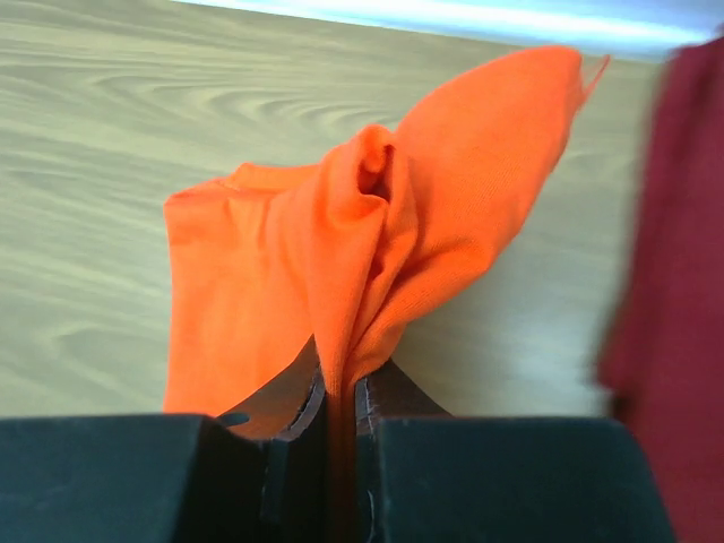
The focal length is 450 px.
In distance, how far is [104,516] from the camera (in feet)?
0.097

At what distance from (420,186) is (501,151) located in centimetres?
2.8

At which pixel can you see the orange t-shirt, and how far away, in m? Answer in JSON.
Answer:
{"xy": [373, 249], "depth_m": 0.107}

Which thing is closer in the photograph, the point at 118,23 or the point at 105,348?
the point at 105,348

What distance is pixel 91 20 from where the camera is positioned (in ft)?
1.041

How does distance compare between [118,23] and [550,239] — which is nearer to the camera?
[550,239]

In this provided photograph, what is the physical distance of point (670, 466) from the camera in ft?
0.606

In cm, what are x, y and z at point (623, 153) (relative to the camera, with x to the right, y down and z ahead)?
(13.1, -6.1, 22.3)

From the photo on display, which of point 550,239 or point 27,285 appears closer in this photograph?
point 550,239

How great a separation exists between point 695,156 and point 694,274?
0.054 meters

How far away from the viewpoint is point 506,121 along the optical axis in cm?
13.4

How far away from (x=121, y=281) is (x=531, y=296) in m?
0.244

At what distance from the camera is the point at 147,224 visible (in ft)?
0.924

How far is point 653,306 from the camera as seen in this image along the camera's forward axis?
0.643ft

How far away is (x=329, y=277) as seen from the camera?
105 millimetres

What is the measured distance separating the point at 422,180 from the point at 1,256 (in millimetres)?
324

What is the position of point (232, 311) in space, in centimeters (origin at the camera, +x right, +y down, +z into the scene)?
(-7.0, 2.0, 23.8)

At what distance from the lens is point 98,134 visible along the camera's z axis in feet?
0.987
